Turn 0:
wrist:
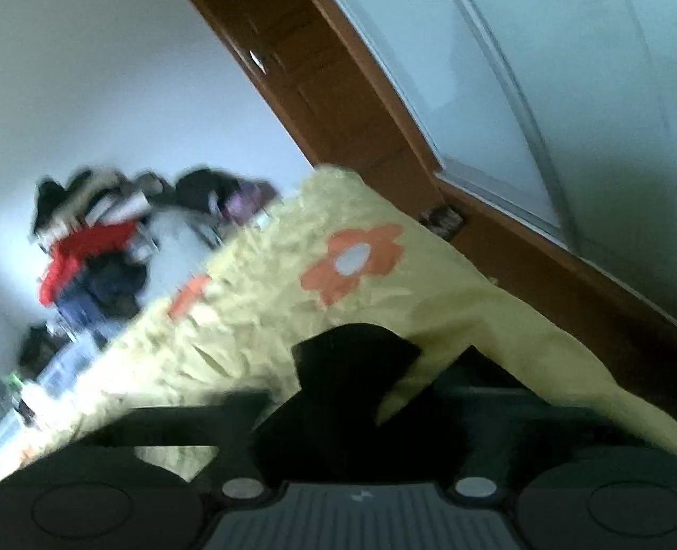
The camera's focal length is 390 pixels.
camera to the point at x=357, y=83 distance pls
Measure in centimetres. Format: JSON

{"value_cm": 219.8}

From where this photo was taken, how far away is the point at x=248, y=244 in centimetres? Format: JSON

{"value_cm": 50.4}

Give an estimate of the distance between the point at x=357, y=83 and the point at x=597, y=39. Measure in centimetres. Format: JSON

{"value_cm": 210.3}

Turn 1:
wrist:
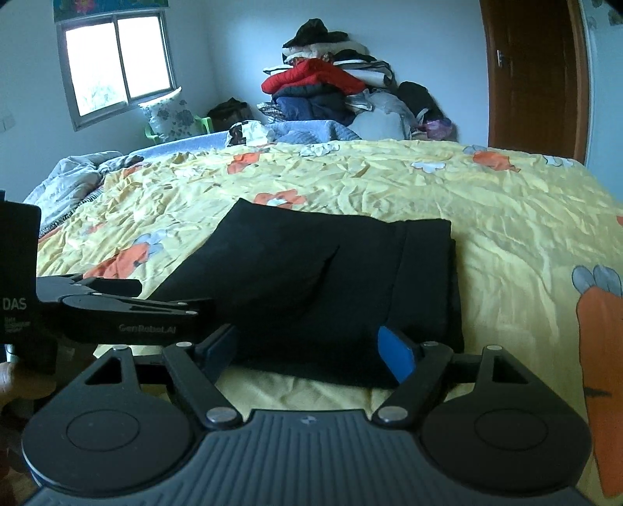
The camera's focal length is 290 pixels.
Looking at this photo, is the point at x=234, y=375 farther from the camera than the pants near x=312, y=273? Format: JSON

{"value": false}

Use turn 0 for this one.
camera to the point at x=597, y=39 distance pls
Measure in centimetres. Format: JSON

{"value_cm": 30.5}

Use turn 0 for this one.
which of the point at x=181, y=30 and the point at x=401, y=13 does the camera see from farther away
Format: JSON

{"value": "point at x=181, y=30"}

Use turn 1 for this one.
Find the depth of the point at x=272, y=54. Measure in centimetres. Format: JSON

{"value_cm": 225.8}

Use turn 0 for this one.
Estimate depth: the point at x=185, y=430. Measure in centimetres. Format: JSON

{"value_cm": 7.7}

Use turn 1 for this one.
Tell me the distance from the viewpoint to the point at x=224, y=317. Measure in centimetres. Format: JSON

{"value_cm": 21.6}

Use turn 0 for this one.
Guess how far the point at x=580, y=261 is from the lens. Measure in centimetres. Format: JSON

{"value_cm": 71.1}

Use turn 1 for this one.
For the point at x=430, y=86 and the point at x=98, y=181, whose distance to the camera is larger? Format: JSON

{"value": "point at x=430, y=86"}

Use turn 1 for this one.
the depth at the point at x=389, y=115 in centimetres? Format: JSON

{"value_cm": 172.7}

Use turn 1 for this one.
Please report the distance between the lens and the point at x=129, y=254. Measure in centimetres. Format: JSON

{"value_cm": 39.1}

